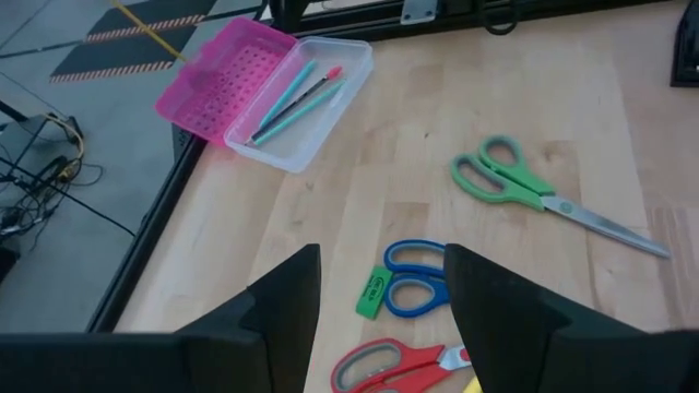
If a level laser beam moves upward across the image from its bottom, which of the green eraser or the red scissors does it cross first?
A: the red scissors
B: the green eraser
A: the red scissors
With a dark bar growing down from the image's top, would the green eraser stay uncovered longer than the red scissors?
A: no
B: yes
A: no
